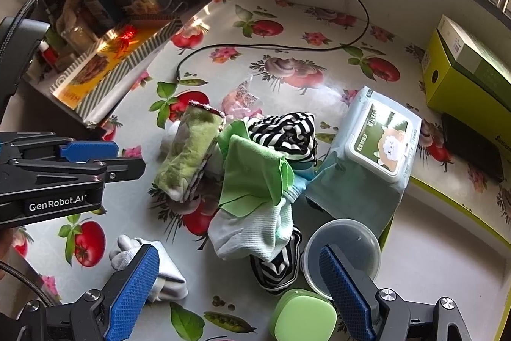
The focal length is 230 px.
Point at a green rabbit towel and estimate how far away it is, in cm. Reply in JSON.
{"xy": [193, 149], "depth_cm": 24.3}
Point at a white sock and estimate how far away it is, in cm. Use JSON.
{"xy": [252, 230], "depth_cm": 20.1}
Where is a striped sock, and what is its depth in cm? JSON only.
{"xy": [283, 133], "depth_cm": 22.5}
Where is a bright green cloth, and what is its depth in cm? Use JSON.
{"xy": [252, 180], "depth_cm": 22.8}
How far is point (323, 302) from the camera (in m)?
0.162
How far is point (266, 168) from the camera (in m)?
0.200
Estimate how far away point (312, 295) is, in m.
0.167
